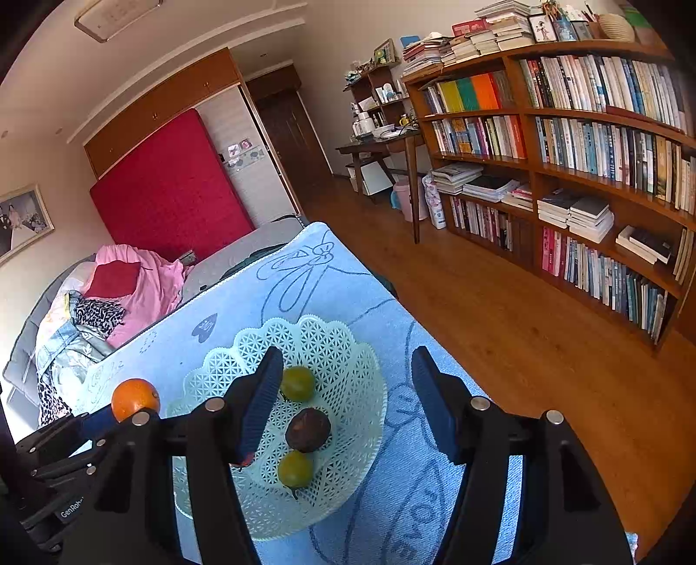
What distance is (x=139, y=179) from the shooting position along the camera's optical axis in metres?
2.321

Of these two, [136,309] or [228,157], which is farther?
[228,157]

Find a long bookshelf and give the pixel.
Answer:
(566,152)

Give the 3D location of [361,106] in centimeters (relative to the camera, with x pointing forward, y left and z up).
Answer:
(217.4, -16.5, 173.3)

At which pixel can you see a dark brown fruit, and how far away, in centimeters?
(308, 429), 18.2 centimeters

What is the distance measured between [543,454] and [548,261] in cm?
140.8

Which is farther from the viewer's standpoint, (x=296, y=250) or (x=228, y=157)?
(x=228, y=157)

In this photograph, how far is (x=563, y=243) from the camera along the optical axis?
3.023 feet

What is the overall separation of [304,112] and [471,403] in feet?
19.391

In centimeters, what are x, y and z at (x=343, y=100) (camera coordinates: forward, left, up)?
(286.3, 1.6, 238.1)

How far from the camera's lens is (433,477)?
0.486 ft

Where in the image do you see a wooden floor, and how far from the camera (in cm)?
(500, 304), 111.8 cm

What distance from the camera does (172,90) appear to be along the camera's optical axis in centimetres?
216.2

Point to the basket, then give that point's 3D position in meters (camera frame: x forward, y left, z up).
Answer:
(348, 348), at (0.225, -0.003, -0.054)

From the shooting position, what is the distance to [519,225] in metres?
1.173

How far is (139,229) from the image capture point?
2.540 meters

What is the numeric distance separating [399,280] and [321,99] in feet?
11.709

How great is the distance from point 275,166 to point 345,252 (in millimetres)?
3200

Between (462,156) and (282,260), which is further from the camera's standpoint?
(462,156)

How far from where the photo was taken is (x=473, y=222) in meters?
1.576

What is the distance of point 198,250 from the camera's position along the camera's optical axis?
9.325 ft
